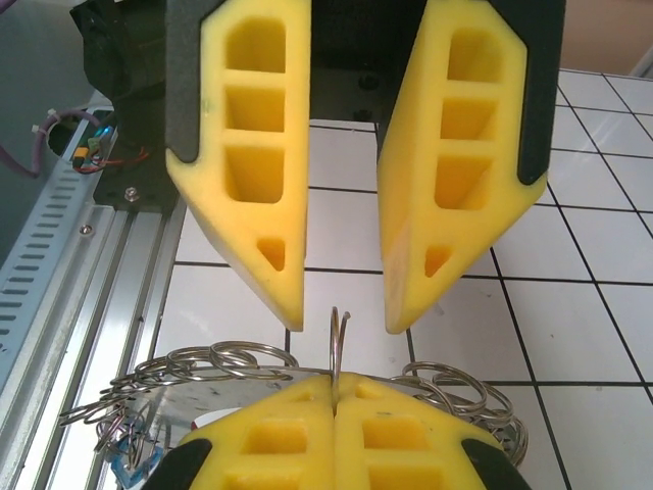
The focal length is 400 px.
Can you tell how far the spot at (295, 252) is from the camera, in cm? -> Around 7.4 cm
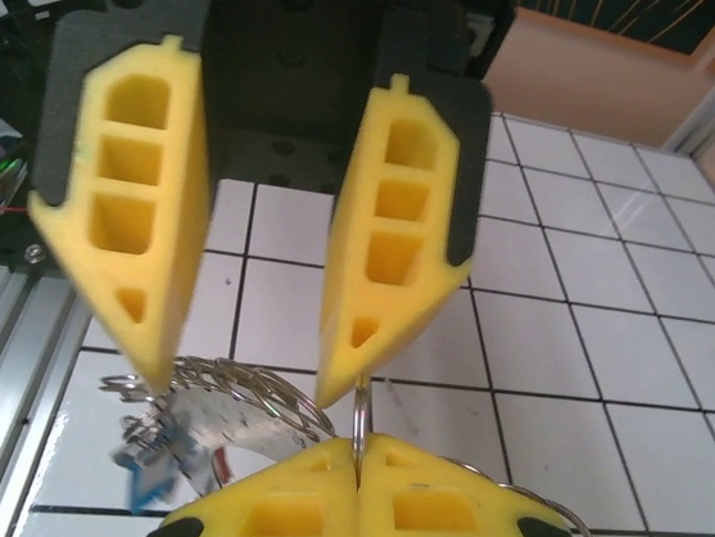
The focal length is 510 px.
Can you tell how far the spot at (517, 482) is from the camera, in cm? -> Around 35.0 cm
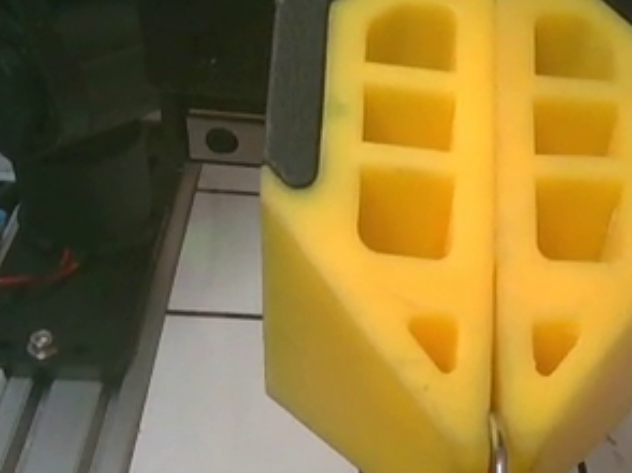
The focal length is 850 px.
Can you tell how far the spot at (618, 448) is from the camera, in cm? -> Around 37.6 cm
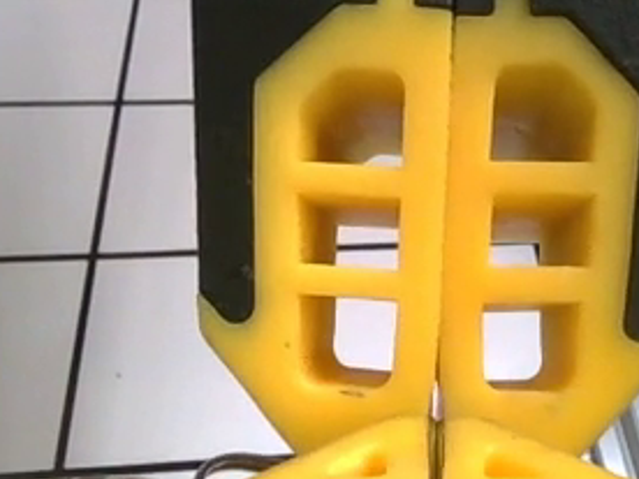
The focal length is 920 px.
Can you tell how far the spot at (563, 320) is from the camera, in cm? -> Around 9.7 cm
